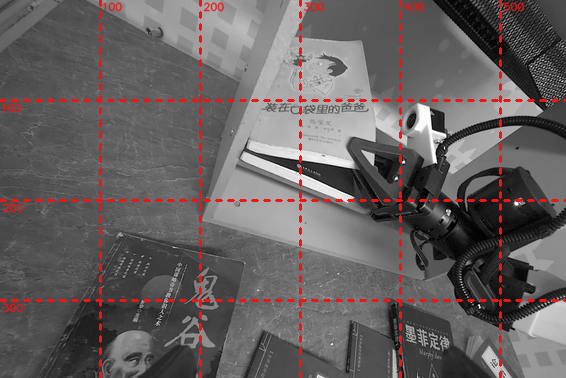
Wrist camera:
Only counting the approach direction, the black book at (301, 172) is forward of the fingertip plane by 0.217 metres.
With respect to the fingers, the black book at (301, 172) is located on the left.
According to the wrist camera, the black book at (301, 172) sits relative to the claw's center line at 0.003 metres up.
